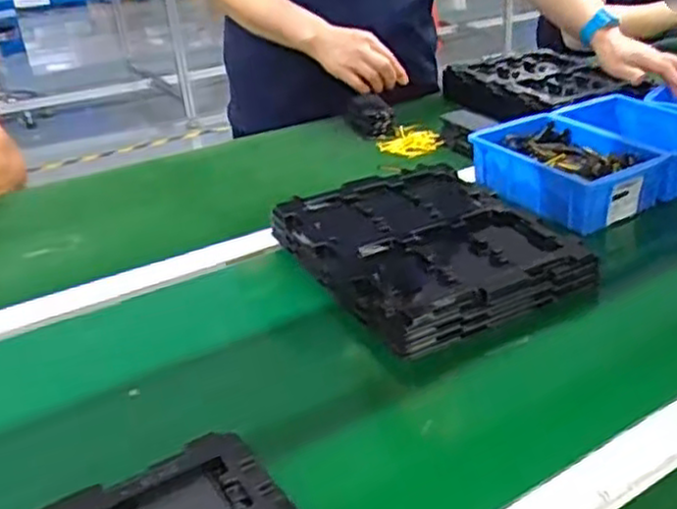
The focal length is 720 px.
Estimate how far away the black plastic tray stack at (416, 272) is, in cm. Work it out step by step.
Endpoints: (273, 209), (597, 281)
Physical size ≈ 33.2 cm
Size in the image = √((597 - 273)² + (281 - 209)²) = 332 px
Depth = focal length × physical size / size in the image = 720 × 33.2 / 332 = 72.0 cm
